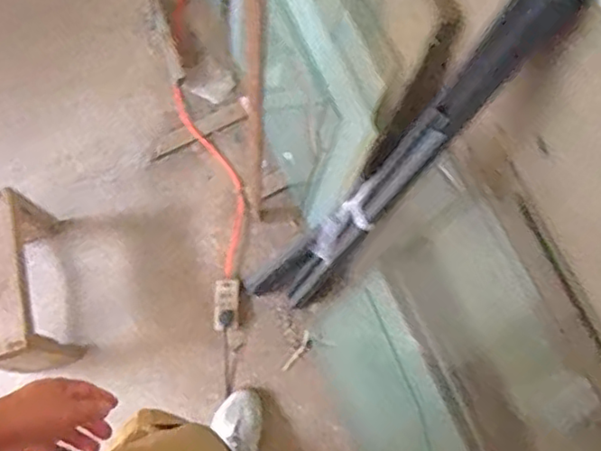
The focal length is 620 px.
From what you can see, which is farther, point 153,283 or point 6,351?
point 153,283

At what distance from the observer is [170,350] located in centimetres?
147.0

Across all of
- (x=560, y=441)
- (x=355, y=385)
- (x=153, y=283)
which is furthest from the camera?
(x=153, y=283)

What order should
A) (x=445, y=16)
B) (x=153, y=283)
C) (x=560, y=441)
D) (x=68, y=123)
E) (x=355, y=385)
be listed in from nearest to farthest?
(x=445, y=16), (x=560, y=441), (x=355, y=385), (x=153, y=283), (x=68, y=123)

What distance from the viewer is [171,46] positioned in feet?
5.553

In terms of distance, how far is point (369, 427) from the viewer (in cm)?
136.5

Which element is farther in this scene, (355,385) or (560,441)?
(355,385)

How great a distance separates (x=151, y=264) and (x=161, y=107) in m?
0.426

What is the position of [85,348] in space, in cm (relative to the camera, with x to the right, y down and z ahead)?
(-51.1, 29.2, 147.4)

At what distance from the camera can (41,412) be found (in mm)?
563

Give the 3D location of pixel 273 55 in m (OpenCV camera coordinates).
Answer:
(-0.072, -0.458, 1.672)

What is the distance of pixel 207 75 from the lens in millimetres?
1670

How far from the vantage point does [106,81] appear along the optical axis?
1730 mm

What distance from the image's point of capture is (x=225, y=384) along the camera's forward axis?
4.761 ft

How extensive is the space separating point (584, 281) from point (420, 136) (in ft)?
1.019

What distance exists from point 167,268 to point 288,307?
1.067 feet

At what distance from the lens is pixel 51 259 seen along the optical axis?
154.1 centimetres

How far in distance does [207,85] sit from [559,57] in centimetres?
113.9

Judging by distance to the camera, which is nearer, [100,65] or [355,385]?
[355,385]

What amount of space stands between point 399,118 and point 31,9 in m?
1.422

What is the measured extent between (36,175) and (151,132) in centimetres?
32.0

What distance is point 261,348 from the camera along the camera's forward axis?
1471mm

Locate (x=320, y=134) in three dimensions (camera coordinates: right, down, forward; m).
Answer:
(0.040, -0.179, 1.222)
